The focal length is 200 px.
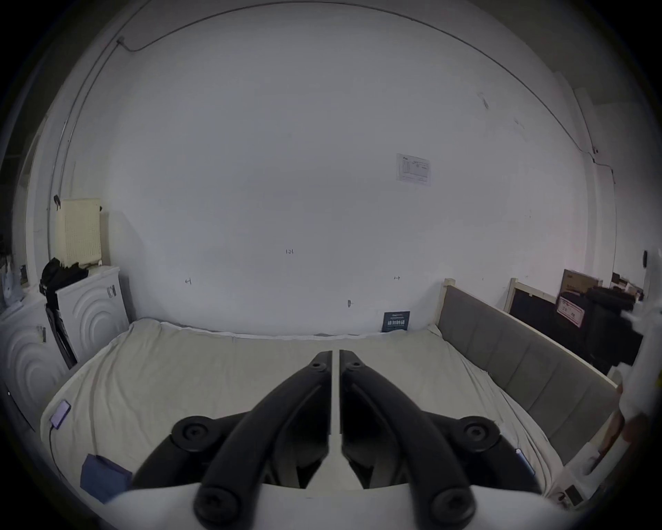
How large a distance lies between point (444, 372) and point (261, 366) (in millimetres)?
809

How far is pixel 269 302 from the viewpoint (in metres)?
1.052

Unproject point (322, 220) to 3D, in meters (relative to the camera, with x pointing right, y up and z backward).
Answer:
(-0.044, 0.232, -0.991)

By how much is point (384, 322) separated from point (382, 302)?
13.8 centimetres

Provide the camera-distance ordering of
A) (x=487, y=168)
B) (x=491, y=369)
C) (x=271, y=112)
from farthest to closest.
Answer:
(x=487, y=168) → (x=271, y=112) → (x=491, y=369)

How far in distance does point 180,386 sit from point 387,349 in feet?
3.166

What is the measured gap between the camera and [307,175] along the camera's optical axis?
3.066ft

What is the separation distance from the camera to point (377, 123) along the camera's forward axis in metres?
0.895

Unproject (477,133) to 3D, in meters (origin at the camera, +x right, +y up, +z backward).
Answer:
(1.056, 0.959, -0.940)

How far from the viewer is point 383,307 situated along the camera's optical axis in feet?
3.707

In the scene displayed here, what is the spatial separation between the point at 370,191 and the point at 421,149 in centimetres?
43.9

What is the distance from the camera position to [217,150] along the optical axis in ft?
2.767

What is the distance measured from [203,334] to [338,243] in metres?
0.904

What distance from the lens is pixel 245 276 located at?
3.316 ft

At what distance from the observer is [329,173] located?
0.942 meters

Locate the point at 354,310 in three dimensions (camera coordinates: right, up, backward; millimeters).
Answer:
(132, -258, -1112)

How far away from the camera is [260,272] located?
3.328ft

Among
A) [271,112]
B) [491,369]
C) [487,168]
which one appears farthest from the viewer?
[487,168]

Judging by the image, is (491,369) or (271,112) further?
(271,112)

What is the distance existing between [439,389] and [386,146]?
1.202 m

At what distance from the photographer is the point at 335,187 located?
3.153ft

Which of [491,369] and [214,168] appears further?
[214,168]
